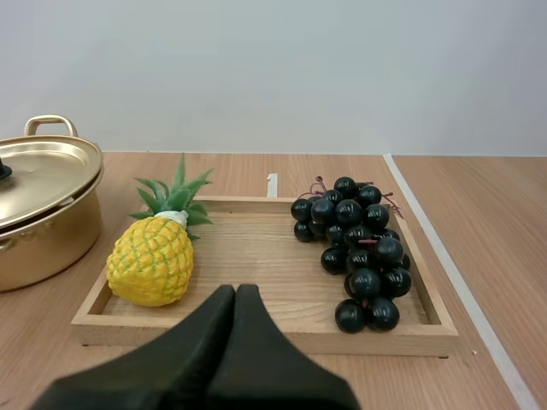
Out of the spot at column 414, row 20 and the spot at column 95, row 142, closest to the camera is the spot at column 414, row 20.
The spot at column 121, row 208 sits 37.6 centimeters from the camera.
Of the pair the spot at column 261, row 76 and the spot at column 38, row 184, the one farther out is the spot at column 261, row 76.
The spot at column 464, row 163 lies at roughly 46.7 centimeters from the camera.
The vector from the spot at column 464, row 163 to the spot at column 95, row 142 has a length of 53.7 centimeters.
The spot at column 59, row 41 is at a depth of 41.1 centimeters.
